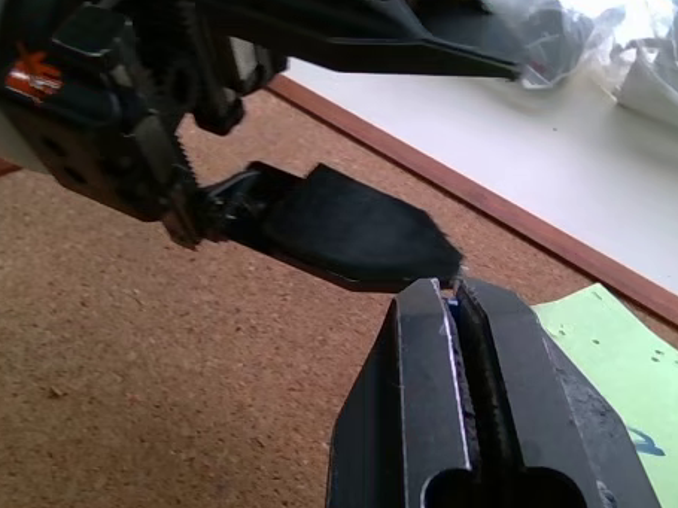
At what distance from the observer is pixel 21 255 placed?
23.1 cm

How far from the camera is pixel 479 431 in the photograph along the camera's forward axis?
2.56 inches

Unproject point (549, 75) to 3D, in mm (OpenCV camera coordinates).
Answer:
(154, -131, 421)

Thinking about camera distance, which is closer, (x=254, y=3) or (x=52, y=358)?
(x=254, y=3)

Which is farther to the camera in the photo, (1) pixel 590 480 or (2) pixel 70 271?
(2) pixel 70 271

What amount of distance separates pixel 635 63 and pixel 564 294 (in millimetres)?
260

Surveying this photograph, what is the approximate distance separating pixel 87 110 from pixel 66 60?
0.034 ft

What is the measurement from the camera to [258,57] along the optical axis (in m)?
0.157

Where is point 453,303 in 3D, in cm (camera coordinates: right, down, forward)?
(1.7, 0.7, 8.7)

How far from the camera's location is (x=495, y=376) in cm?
6.8

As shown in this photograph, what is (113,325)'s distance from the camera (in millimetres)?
210

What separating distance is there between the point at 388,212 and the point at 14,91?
0.302 ft

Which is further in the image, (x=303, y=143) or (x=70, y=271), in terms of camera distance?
(x=303, y=143)

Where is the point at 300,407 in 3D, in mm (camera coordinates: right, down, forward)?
(-12, 51, 192)

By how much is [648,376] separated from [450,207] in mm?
118

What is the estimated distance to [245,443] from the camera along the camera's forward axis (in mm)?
180

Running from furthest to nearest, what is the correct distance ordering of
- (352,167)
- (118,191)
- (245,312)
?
(352,167), (245,312), (118,191)

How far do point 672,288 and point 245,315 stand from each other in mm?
207

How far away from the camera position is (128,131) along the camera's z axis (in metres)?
0.122

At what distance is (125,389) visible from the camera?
0.624 feet

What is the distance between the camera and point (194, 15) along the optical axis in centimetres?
12.3

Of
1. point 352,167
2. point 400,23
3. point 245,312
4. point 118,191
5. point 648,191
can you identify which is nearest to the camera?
point 400,23

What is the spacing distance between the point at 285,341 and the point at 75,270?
8.6 centimetres
